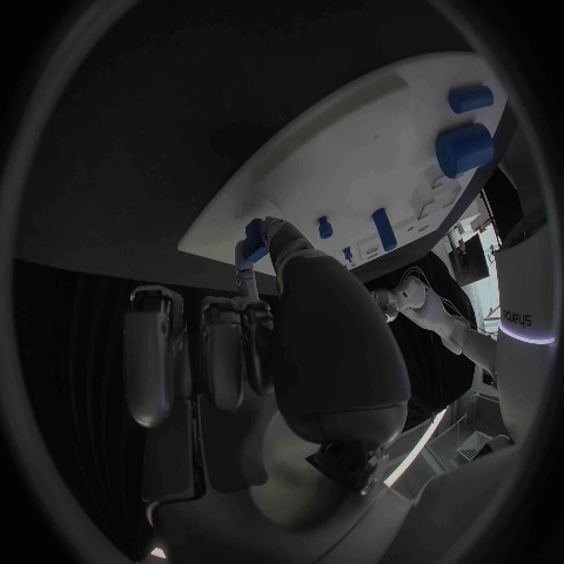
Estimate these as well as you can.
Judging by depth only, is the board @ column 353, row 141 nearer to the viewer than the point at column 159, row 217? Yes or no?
yes
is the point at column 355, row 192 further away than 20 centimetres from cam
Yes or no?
no
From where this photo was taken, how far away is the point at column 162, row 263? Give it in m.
roughly 0.179 metres
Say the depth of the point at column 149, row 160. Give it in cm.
roughly 7.3 centimetres
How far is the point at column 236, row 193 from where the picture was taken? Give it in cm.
roughly 11.7 centimetres
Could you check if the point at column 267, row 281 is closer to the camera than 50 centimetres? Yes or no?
yes
